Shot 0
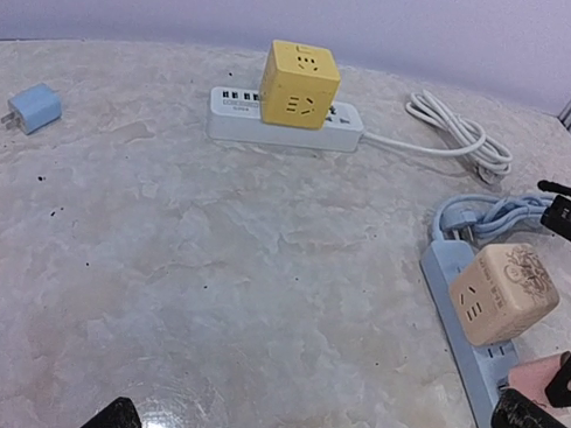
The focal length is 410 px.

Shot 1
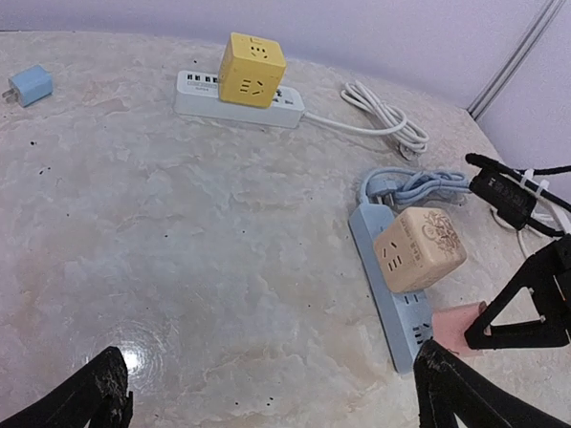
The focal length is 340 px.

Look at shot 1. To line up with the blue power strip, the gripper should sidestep right.
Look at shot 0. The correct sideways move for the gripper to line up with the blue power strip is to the right.
